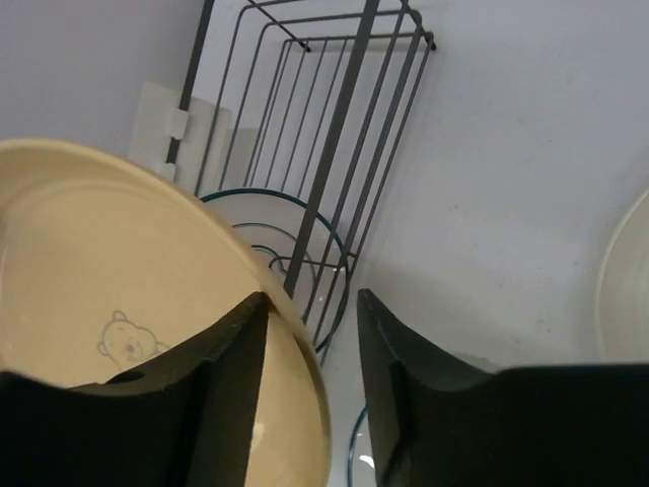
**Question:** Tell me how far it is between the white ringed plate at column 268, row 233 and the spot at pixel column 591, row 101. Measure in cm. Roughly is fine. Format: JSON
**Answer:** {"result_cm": 24}

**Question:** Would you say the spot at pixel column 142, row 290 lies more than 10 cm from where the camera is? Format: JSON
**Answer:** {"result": true}

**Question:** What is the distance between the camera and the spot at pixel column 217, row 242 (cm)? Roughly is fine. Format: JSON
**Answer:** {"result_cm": 14}

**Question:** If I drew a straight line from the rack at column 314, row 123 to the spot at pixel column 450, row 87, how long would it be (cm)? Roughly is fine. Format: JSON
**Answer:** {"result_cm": 15}

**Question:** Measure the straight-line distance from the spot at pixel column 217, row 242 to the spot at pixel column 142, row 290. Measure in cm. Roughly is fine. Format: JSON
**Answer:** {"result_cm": 5}

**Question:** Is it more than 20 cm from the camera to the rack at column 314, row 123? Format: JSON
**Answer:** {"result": true}

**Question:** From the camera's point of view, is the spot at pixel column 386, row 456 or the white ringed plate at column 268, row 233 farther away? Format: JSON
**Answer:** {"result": "white ringed plate at column 268, row 233"}

